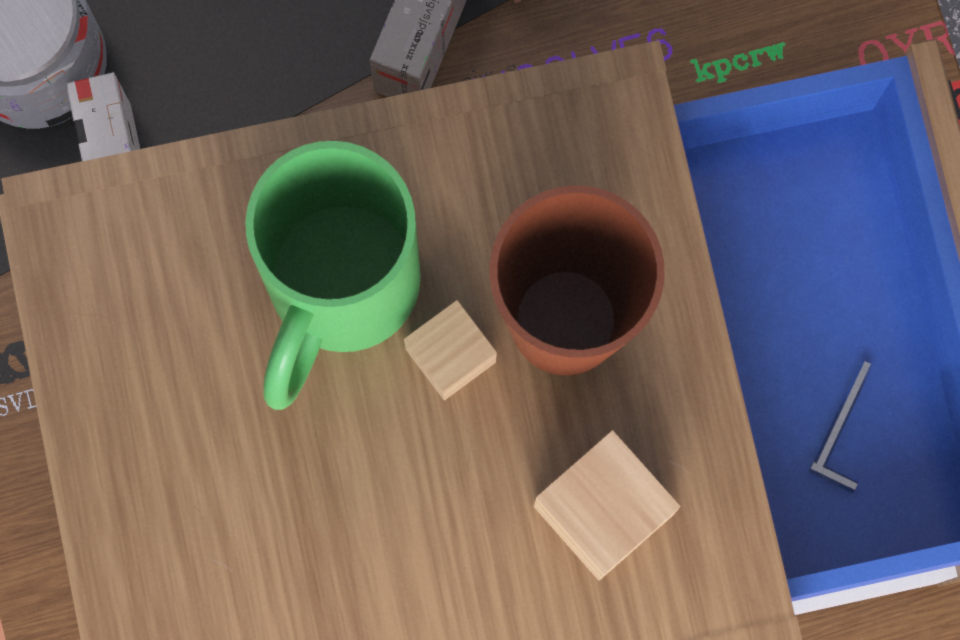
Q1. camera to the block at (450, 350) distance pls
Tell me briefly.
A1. It's about 1029 mm away.

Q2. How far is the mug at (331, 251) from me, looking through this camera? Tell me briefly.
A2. I'd say 1059 mm.

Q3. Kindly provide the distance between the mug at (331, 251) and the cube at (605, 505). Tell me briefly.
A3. Looks like 164 mm.

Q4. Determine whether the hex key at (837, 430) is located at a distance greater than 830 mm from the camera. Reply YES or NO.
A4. YES

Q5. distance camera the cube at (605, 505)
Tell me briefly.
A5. It's roughly 1004 mm from the lens.

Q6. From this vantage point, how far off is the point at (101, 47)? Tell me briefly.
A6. Close to 1438 mm.

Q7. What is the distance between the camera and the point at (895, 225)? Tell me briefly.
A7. Somewhere near 1157 mm.

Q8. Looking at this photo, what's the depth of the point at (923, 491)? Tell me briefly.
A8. It's about 1136 mm away.

